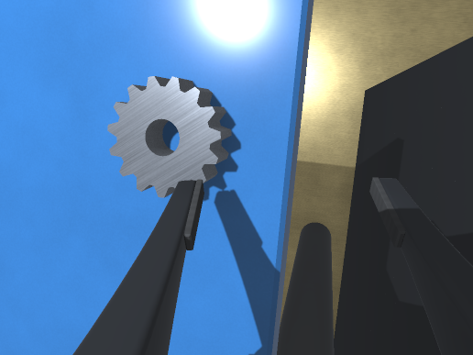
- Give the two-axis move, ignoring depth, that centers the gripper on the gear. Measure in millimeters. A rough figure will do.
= 51 to the left and 9 up
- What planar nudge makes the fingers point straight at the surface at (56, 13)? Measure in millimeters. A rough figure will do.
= 94 to the left and 45 up
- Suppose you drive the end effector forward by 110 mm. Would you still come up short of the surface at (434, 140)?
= Yep.
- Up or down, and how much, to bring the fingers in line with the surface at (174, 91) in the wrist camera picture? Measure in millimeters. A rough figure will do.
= 26 up
